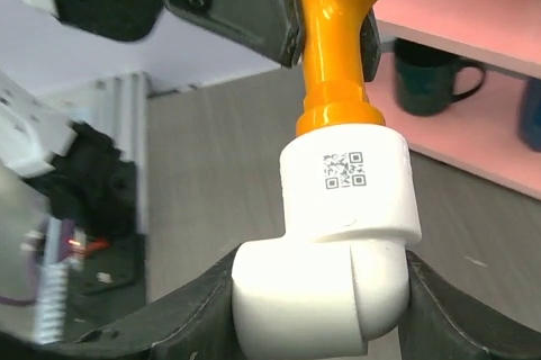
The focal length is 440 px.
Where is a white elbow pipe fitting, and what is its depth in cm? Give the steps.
Position in the image: (323, 289)
Endpoints: (314, 131), (334, 355)
Span in the image = sqrt((334 - 314)^2 + (355 - 131)^2) = 225 px
True span ≈ 5.8 cm
Depth = focal length * true span / span in the image = 440 * 5.8 / 225 = 11.3 cm
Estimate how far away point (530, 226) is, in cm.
51.5
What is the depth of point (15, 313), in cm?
51.2
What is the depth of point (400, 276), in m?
0.11
